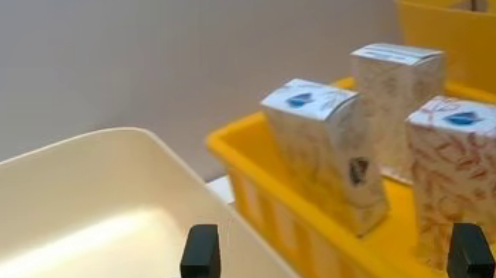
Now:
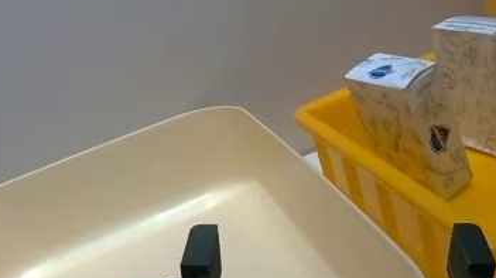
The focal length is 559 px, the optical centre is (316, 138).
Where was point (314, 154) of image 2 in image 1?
[221, 183]
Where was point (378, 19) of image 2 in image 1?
[295, 41]
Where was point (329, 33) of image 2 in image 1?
[245, 53]
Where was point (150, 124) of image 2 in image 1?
[44, 147]
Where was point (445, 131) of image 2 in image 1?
[364, 164]
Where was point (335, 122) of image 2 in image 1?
[249, 150]
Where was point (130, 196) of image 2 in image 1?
[18, 227]
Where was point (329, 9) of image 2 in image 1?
[246, 29]
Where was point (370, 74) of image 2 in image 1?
[289, 102]
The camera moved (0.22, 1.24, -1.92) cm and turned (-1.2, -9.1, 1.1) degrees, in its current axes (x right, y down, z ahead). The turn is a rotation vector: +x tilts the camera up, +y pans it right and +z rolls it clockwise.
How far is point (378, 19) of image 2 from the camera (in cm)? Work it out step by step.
Same point in image 1: (295, 41)
Lens distortion: small
With the camera's turn undone = (295, 41) rotated by (1.2, 9.1, -1.1) degrees = (382, 28)
Shift in y = 28 - 19 = 9 px, too small to triangulate
Depth by eye: about 52.0 cm
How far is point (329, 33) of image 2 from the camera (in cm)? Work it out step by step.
Same point in image 1: (245, 53)
Lens distortion: small
With the camera's turn undone = (245, 53) rotated by (1.2, 9.1, -1.1) degrees = (332, 42)
Shift in y = 42 - 33 = 9 px, too small to triangulate
Depth by eye: about 50.5 cm
